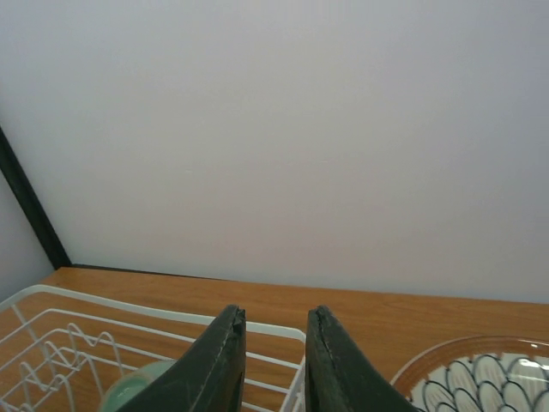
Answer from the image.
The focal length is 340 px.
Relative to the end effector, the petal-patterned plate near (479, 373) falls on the right.
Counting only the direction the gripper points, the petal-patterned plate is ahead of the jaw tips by eleven centimetres.
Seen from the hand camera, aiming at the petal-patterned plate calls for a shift down.
